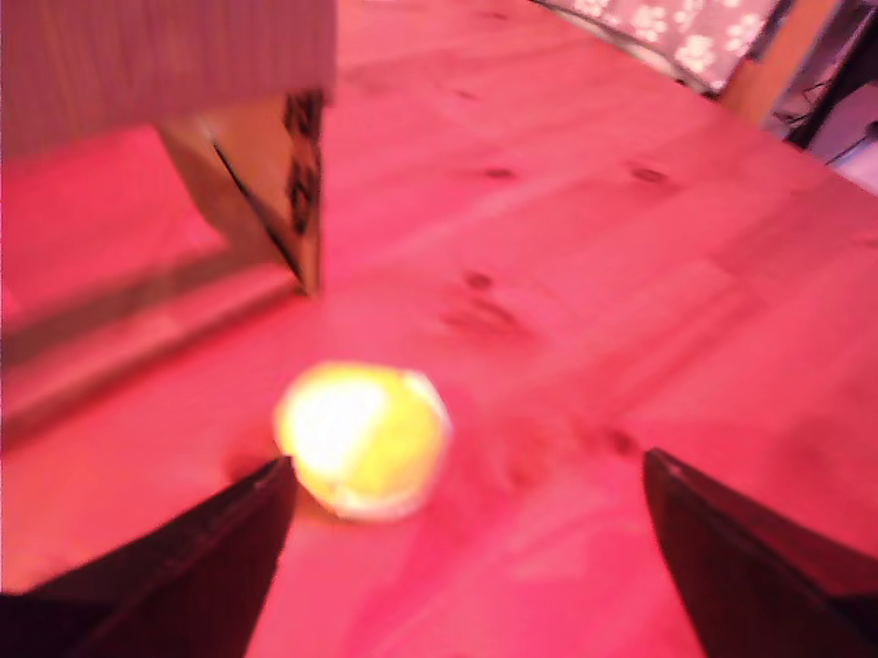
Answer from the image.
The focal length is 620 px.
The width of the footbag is 6.2 cm.
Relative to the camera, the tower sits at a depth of 18.3 cm.
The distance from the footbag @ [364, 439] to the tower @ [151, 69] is 13.3 cm.
